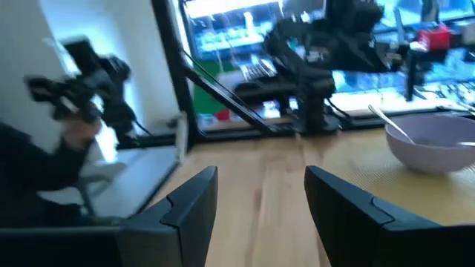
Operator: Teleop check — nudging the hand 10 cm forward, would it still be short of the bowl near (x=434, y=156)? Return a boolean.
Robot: True
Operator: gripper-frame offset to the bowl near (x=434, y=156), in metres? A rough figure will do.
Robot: Right 0.29 m, down 0.11 m, forward 0.25 m.
